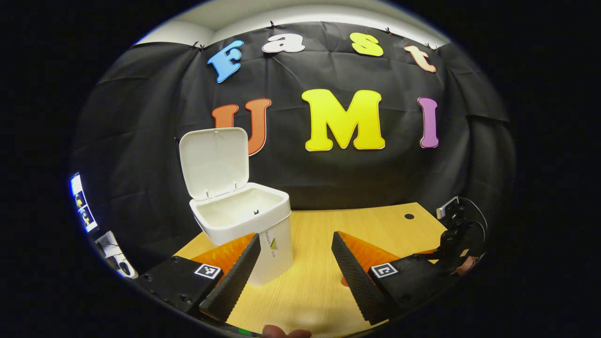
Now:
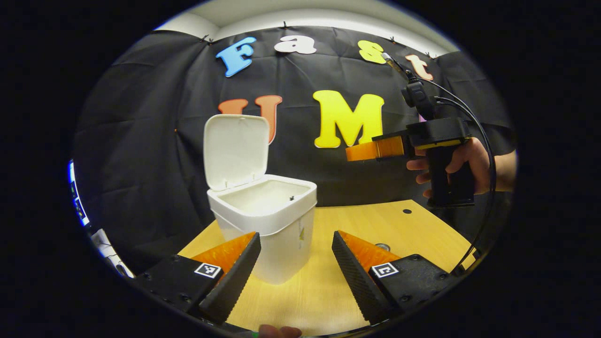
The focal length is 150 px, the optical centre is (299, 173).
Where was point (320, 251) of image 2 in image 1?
[306, 256]
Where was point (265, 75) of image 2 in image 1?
[254, 78]
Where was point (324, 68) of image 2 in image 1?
[313, 65]
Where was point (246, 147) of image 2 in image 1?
[225, 157]
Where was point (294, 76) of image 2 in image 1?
[282, 77]
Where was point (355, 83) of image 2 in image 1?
[348, 79]
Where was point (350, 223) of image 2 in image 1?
[346, 227]
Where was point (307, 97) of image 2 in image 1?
[297, 98]
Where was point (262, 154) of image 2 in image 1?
[243, 164]
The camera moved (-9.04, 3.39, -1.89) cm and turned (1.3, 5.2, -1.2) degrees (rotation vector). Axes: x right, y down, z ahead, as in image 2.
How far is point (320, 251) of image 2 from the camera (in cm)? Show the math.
Match in image 1: (306, 256)
Lens distortion: too large to triangulate
Depth: about 43.0 cm
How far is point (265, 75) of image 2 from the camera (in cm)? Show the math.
Match in image 1: (254, 78)
Lens distortion: too large to triangulate
Depth: about 56.1 cm
